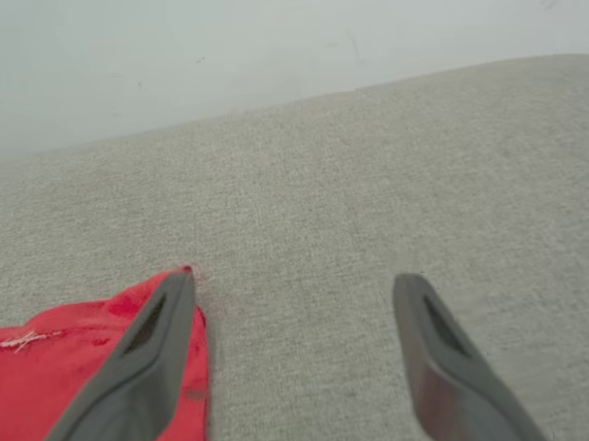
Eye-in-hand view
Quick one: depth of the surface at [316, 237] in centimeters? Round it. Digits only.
24
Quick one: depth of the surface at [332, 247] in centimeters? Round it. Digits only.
23
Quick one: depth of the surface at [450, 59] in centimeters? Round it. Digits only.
57
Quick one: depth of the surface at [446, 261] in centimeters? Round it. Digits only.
22
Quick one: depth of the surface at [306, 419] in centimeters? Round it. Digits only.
17
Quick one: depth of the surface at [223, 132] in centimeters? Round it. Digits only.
35
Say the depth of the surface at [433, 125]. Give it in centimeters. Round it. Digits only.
31
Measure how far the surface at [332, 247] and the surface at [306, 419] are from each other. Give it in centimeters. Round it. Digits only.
9
